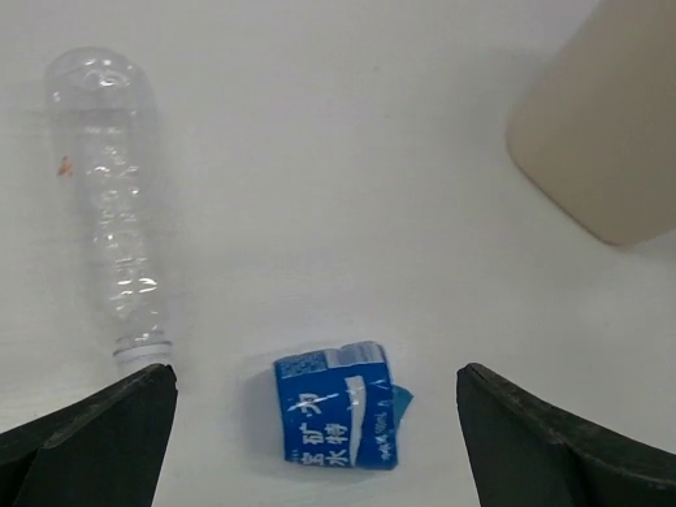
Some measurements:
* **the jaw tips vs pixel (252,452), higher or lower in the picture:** higher
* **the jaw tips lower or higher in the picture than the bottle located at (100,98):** lower
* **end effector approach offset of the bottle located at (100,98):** 28 cm
